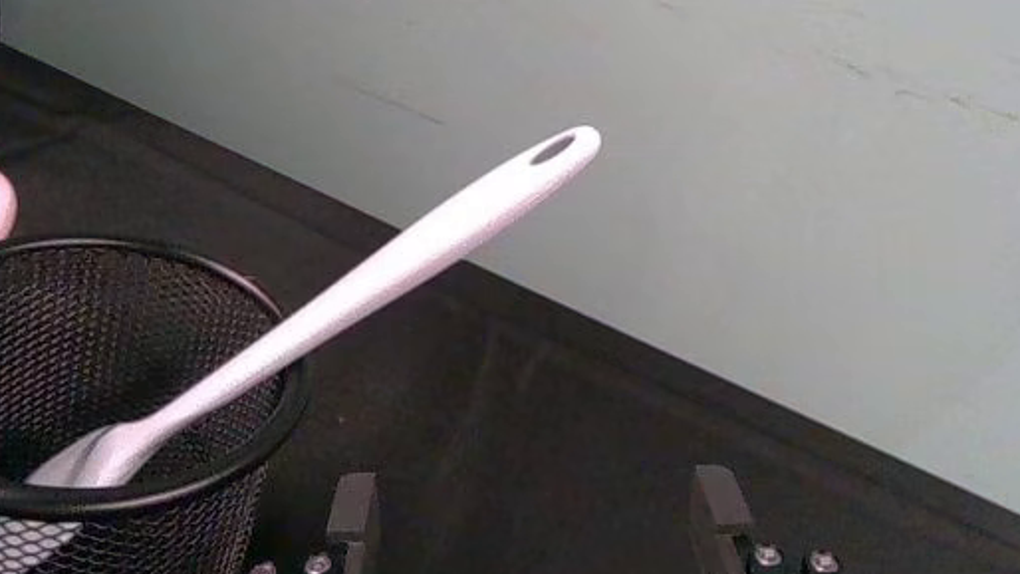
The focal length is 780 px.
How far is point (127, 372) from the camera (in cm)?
22.0
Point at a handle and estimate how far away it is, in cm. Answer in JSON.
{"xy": [524, 181], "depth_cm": 16.7}
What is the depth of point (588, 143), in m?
0.17
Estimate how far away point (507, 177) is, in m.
0.17
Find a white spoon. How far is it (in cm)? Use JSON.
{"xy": [106, 455], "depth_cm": 18.6}
